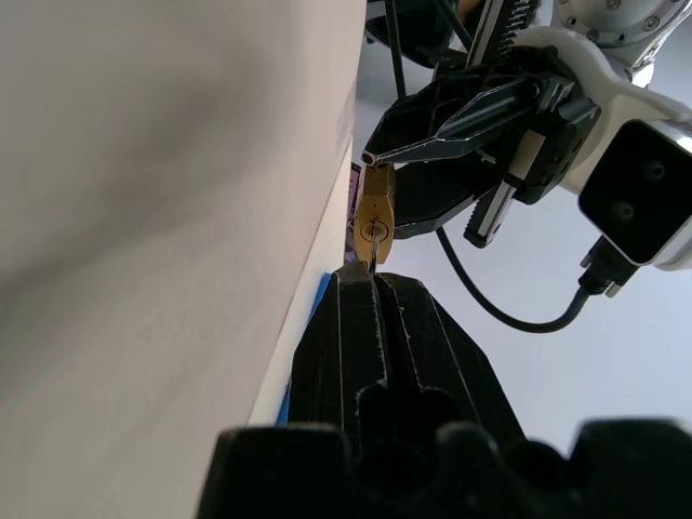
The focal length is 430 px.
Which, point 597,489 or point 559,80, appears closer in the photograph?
point 597,489

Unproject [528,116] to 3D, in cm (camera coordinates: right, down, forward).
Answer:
(6.0, -4.6, 13.7)

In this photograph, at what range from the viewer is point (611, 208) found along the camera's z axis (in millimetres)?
148

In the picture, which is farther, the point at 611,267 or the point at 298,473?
the point at 611,267

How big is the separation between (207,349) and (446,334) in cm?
20.4

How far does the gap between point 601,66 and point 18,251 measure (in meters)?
0.190

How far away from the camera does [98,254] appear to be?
139 millimetres

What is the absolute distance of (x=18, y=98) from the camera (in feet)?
0.312

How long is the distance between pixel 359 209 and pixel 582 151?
10.1 centimetres

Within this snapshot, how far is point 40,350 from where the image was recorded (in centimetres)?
12.5

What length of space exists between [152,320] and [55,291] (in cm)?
5.7

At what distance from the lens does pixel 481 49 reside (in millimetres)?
151

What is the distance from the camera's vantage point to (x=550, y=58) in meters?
0.147

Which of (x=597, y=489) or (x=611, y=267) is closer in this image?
(x=597, y=489)

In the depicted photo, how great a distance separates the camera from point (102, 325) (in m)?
0.149

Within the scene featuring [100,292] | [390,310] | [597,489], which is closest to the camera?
[597,489]

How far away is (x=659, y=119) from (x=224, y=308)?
0.743ft

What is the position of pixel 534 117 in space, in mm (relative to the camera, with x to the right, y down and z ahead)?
(62, -46, 137)

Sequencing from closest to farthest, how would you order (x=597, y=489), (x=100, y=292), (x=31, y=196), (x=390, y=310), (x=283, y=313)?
(x=597, y=489), (x=390, y=310), (x=31, y=196), (x=100, y=292), (x=283, y=313)

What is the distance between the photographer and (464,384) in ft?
0.201

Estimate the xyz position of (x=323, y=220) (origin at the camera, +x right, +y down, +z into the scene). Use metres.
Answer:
(-0.021, -0.043, 0.466)

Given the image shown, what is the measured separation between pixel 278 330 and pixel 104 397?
0.866ft

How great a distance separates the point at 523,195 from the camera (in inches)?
6.16
